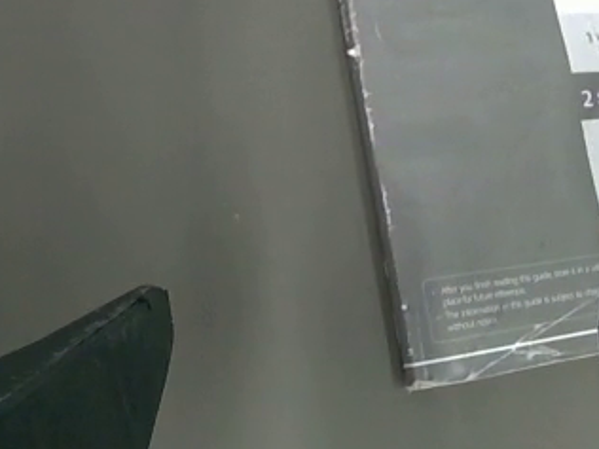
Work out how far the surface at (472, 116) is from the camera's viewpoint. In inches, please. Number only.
10.5
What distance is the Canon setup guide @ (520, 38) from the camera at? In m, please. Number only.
0.276
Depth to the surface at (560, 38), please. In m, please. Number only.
0.279
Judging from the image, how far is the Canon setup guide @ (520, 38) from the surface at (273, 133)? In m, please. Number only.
0.103
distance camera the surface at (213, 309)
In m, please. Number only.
0.242
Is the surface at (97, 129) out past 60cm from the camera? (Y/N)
N
